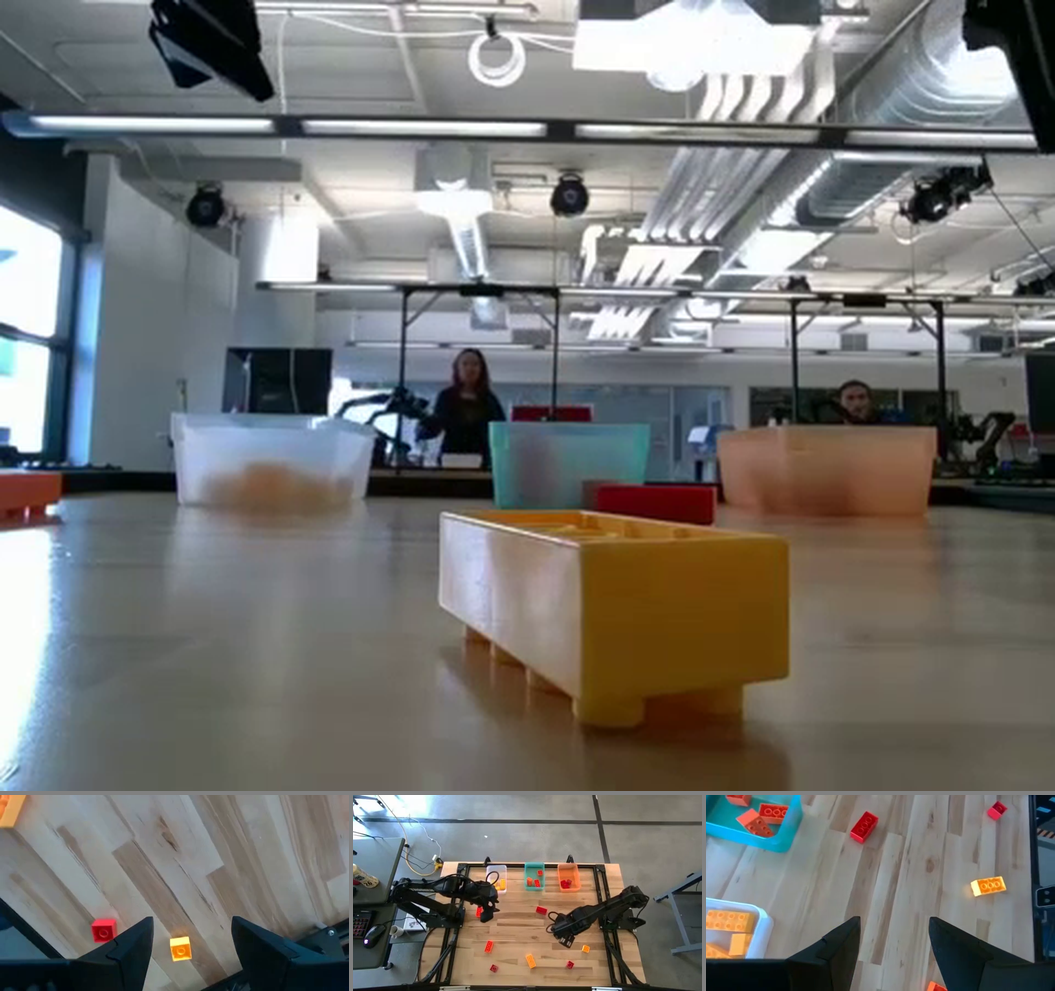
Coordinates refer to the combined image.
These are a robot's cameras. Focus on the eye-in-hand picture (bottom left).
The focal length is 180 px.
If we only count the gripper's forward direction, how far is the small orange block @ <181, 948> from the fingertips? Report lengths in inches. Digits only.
5.6

